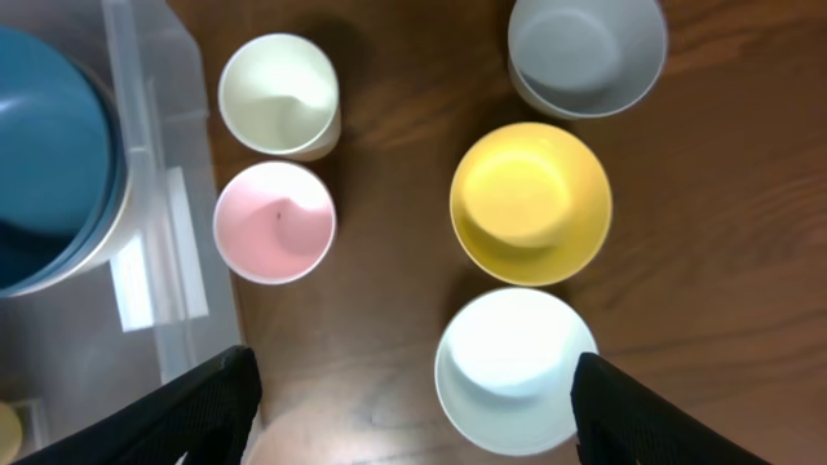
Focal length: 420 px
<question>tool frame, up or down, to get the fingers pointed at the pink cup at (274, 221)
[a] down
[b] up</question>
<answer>[a]</answer>
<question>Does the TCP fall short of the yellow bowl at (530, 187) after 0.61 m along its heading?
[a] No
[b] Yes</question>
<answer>[a]</answer>
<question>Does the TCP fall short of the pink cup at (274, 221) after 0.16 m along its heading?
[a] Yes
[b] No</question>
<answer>[a]</answer>
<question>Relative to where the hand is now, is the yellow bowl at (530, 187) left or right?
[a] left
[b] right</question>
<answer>[b]</answer>
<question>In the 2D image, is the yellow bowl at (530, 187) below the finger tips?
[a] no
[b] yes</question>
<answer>[a]</answer>
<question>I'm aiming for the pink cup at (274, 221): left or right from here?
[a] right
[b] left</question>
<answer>[b]</answer>
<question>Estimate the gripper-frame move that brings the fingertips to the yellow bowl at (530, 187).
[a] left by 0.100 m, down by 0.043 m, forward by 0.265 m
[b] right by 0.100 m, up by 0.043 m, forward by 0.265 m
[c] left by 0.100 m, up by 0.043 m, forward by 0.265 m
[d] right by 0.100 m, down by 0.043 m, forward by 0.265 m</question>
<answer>[d]</answer>
